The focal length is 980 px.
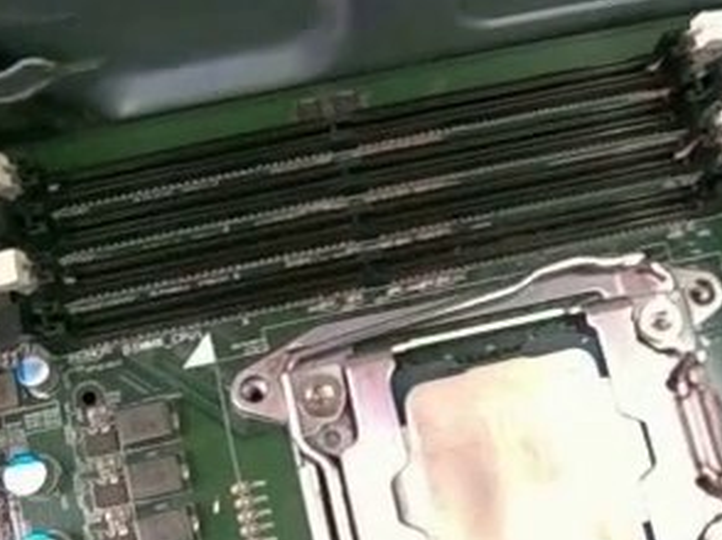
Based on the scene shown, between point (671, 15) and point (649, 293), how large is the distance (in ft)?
0.218

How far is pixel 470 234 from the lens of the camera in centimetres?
20.1

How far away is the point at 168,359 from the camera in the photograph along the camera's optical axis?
0.637 ft

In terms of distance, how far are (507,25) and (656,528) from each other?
0.108 m

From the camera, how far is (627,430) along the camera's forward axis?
0.609ft

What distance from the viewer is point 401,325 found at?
0.639 feet

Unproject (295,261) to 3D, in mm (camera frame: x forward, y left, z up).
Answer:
(201, 13, 1)

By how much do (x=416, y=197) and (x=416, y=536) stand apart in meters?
0.068

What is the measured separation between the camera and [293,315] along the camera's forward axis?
198 mm

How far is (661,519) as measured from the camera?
18.2 centimetres

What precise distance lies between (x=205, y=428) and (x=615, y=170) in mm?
100

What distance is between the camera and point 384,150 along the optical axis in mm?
206

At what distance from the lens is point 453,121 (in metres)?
0.208

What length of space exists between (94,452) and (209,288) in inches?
1.54

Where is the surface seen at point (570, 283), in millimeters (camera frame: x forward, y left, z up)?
(198, -43, -3)

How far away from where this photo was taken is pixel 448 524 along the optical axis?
0.179 metres

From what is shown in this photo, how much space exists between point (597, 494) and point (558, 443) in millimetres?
12

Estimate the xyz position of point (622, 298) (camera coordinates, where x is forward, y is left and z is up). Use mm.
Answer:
(195, -52, -6)
